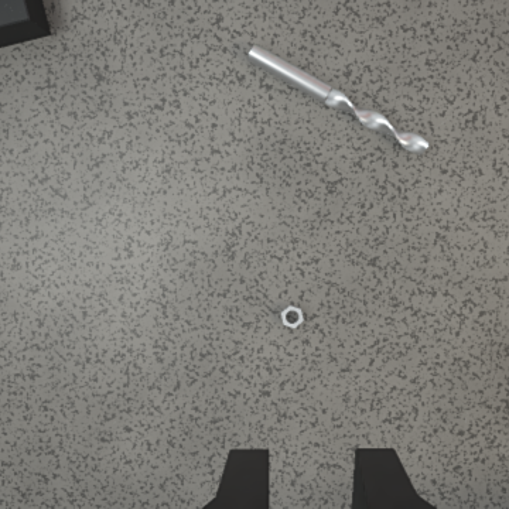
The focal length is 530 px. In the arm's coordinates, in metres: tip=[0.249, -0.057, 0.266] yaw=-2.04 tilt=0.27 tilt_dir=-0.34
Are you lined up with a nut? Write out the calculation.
Nut: pixel (291, 323)
Where the gripper would land: (299, 317)
Gap right in the picture ≈ -0.005 m
Gap up in the picture ≈ -0.004 m
Picture right, in the arm's axes = (cos(yaw), sin(yaw)) = (cos(-2.04), sin(-2.04)) = (-0.452, -0.892)
Picture up, in the arm's axes = (-sin(yaw), cos(yaw)) = (0.892, -0.452)
Move = gap right × picture right + gap up × picture up = -0.005 × (-0.452, -0.892) + (-0.004) × (0.892, -0.452) = (-0.001, 0.006) m
Goal = tip + move = (0.249, -0.057) + (-0.001, 0.006) = (0.248, -0.051) m
Length of the move = √((-0.001)² + 0.006²) = 0.006 m
Lined up (within 0.02 m)? 0.006 < 0.02, so yes
